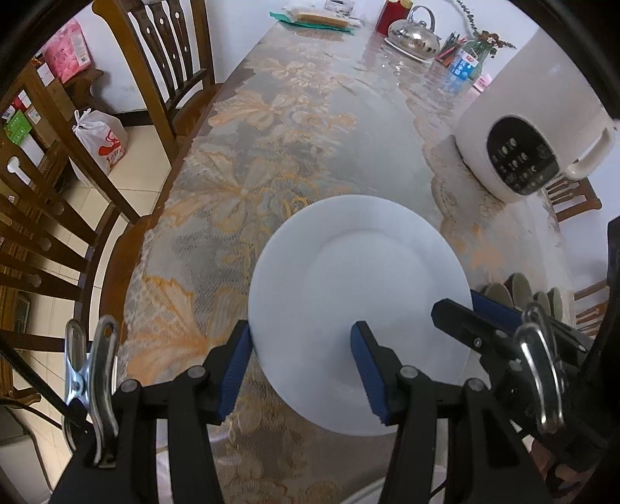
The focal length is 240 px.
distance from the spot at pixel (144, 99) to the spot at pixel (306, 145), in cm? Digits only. 54.0
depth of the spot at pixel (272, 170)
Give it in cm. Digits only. 19.0
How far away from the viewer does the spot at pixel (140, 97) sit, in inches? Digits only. 33.2
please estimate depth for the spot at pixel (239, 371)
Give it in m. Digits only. 0.092
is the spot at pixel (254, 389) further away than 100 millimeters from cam Yes
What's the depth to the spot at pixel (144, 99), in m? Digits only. 0.395
